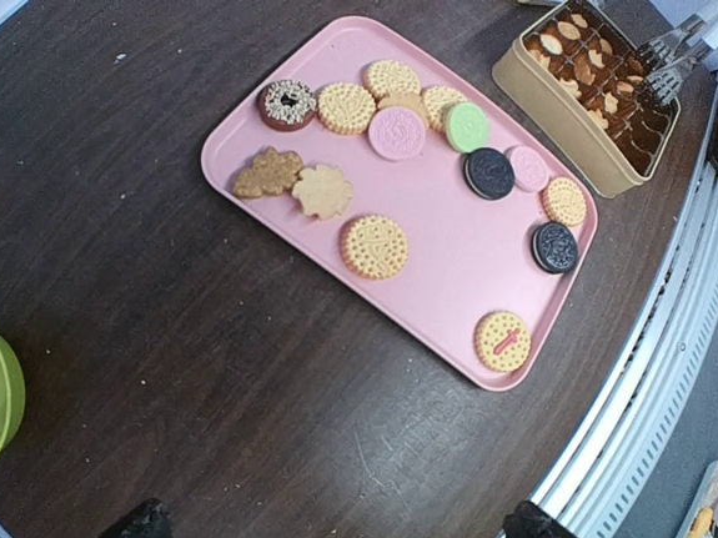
Is the list [the black cookie @ (488, 171), the brown leaf-shaped cookie @ (271, 174)] already sorted by image x from largest to smallest, with x growing rightward? -> yes
After spinning the image half a turn, is the tan box @ (530, 84) on the left-hand side? -> yes
Looking at a see-through print of this image from behind, is the black cookie @ (488, 171) to the right or left of the brown leaf-shaped cookie @ (271, 174)? -> left
